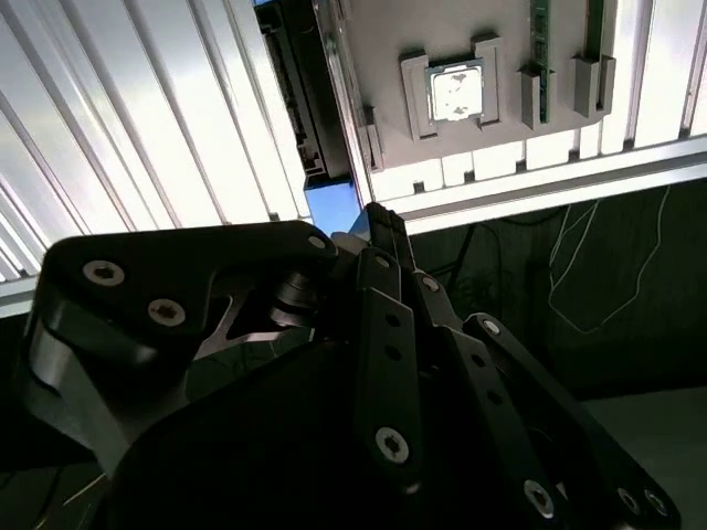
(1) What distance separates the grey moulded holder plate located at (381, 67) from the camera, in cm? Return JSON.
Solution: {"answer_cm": 28.7}
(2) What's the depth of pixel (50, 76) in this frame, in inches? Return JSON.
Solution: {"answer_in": 11.8}
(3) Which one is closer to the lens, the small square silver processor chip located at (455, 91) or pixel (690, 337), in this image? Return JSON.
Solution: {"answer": "small square silver processor chip located at (455, 91)"}
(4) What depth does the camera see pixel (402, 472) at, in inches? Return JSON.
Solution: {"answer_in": 2.4}
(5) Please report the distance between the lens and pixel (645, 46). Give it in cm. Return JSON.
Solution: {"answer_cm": 29.1}
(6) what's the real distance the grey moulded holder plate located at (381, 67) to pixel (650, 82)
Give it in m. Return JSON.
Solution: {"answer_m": 0.190}
